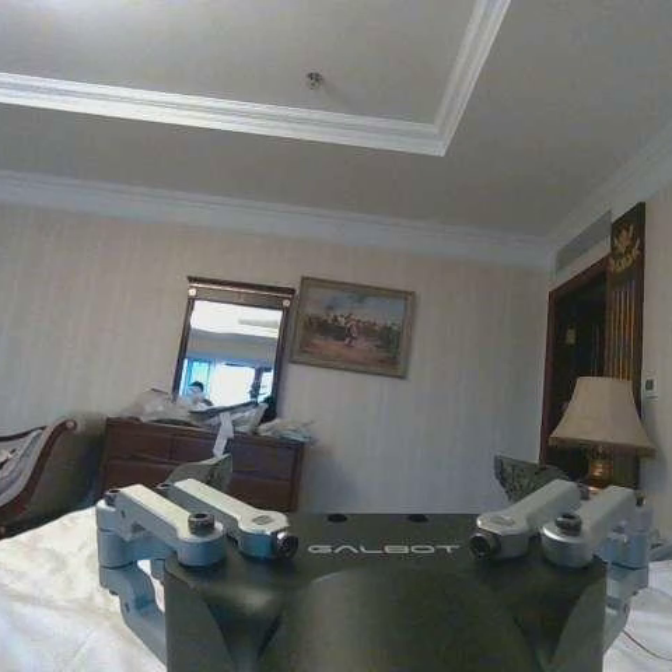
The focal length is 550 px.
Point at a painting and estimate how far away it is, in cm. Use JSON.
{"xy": [352, 328], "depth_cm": 383.2}
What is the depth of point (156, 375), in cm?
375.0
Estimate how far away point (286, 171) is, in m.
3.425
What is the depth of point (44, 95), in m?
2.976
